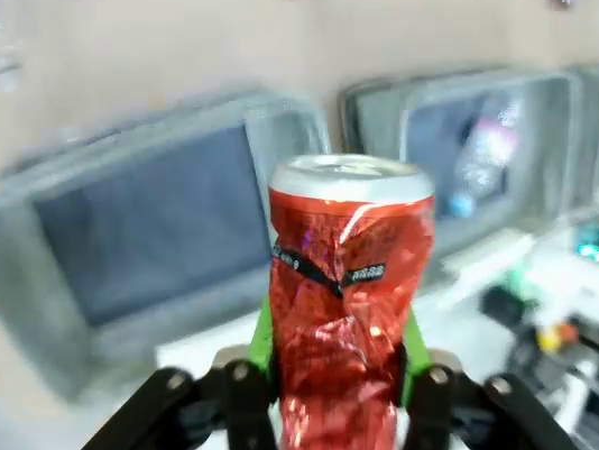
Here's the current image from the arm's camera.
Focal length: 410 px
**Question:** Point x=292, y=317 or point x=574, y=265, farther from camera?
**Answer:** Point x=574, y=265

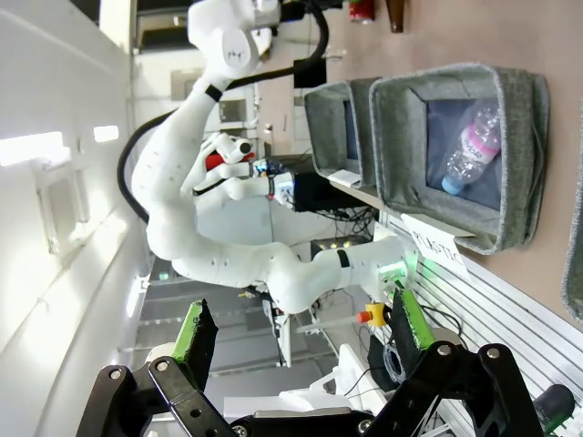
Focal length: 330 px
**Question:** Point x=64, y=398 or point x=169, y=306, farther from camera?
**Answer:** Point x=169, y=306

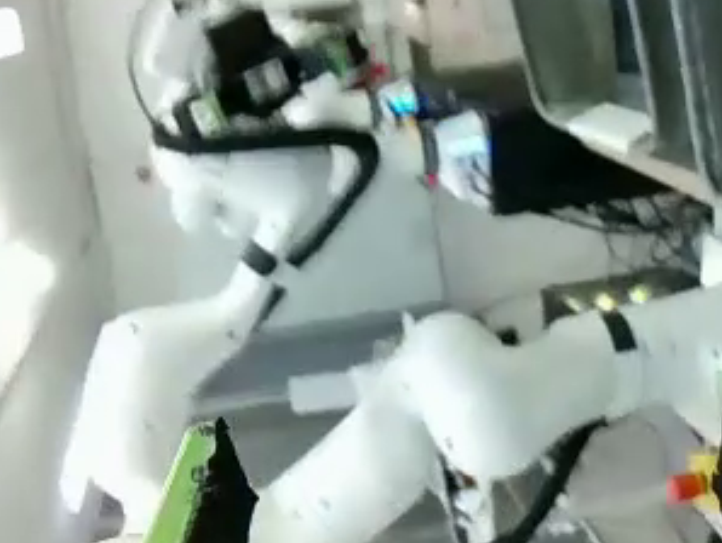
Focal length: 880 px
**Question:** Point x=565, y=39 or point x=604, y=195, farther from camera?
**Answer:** Point x=604, y=195

